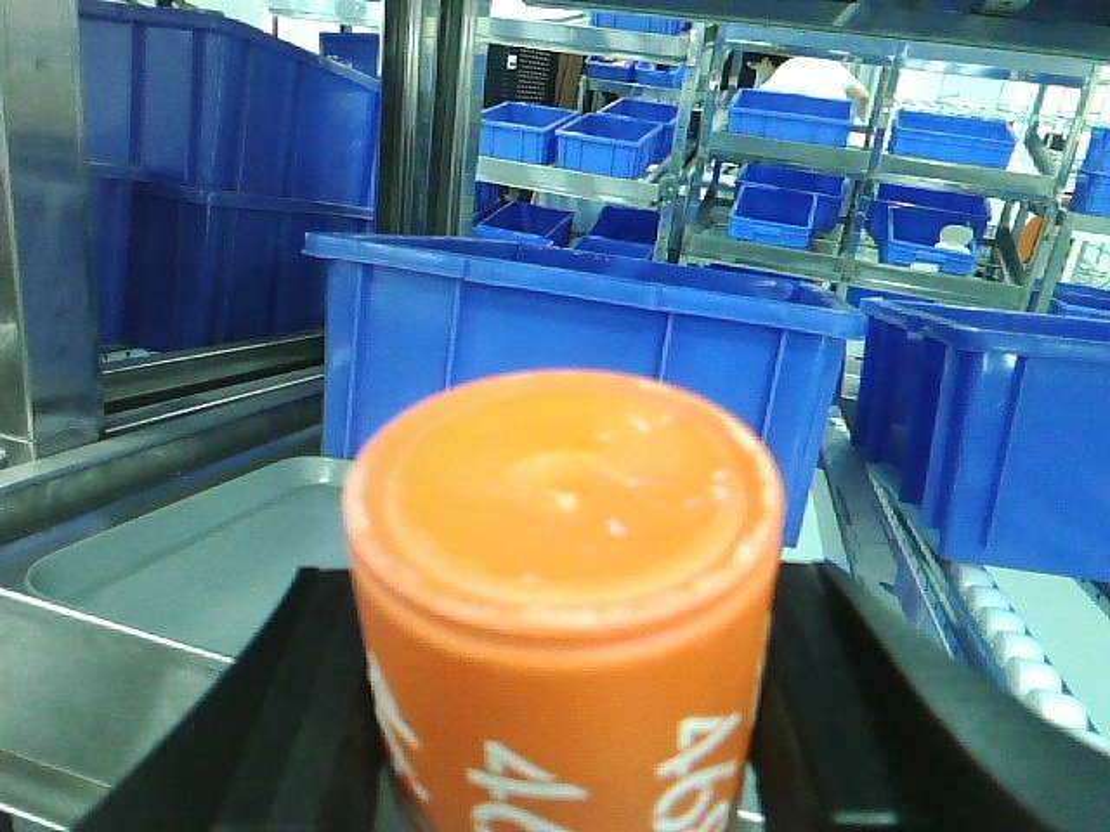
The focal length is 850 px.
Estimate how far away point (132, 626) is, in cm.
37.4
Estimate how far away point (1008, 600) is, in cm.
57.9
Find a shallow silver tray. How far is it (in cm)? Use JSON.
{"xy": [193, 555], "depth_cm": 44.8}
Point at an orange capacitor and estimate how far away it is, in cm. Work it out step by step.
Pixel: (564, 522)
Opposite edges: (356, 601), (772, 601)
Span in the image = 772 − 356 = 416 px
Actual span ≈ 4.1 cm
Distance = focal length × actual span ÷ span in the image = 850 × 4.1 ÷ 416 = 8.4 cm
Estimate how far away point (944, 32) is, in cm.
101.0
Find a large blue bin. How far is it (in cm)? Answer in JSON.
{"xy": [573, 331], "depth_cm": 54.9}
